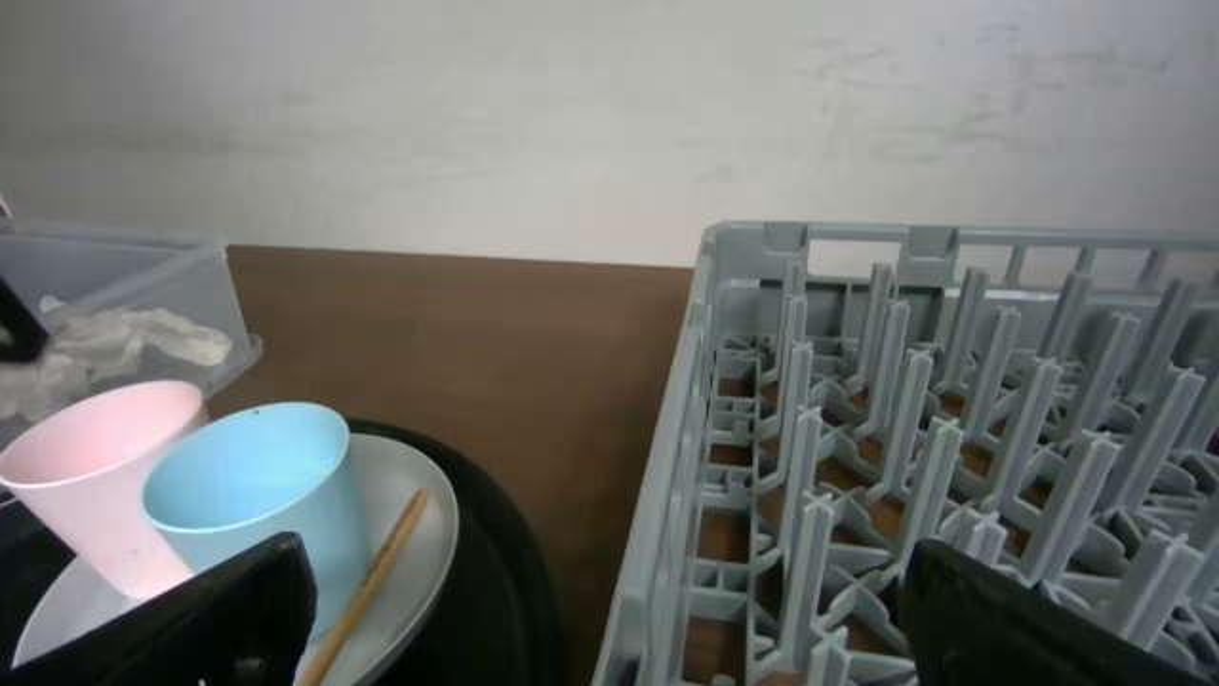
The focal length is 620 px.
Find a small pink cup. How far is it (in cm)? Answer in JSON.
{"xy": [73, 448], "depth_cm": 27.7}
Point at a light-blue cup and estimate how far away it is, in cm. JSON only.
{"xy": [252, 483], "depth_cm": 28.3}
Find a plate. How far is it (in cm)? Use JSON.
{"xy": [82, 603], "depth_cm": 28.7}
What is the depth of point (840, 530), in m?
0.303
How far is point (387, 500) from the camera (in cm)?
34.4
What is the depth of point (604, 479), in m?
0.364
